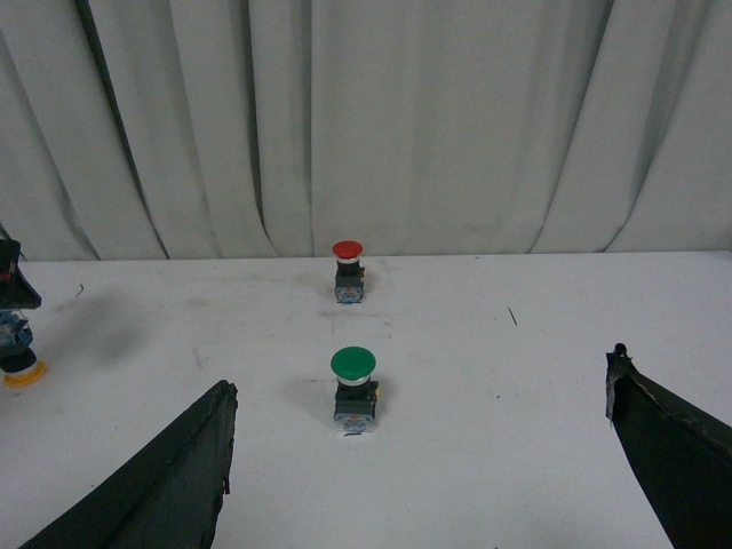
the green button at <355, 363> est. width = 0.036 meters
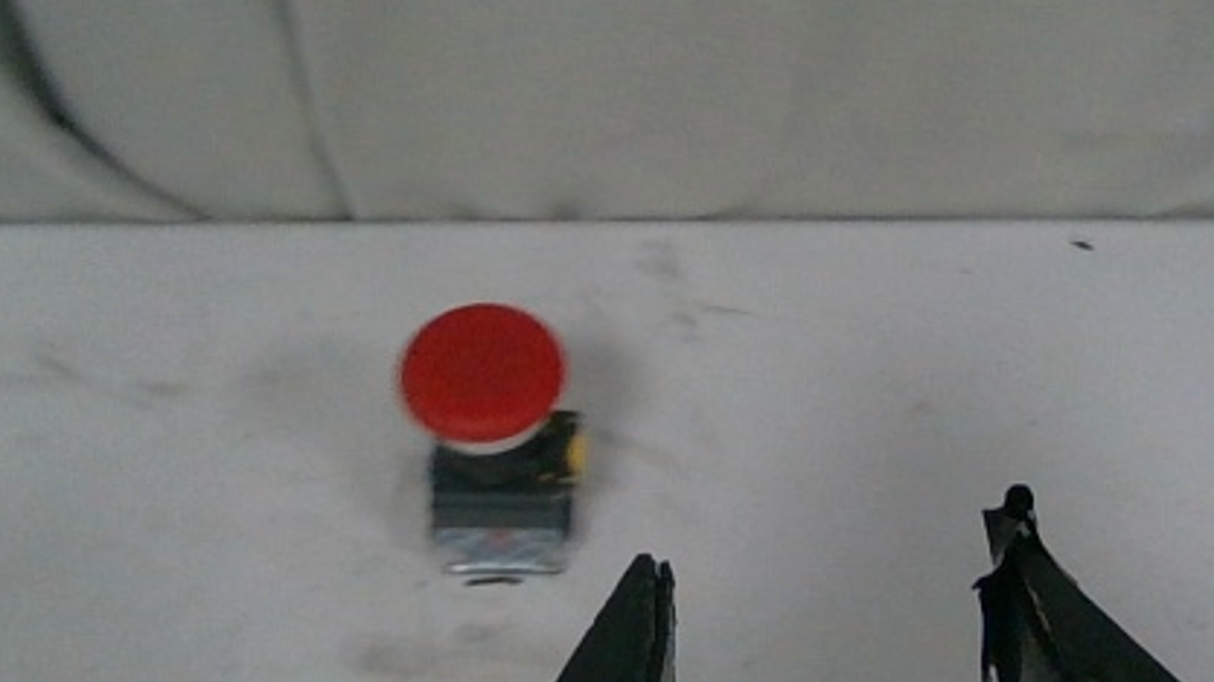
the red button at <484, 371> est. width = 0.036 meters
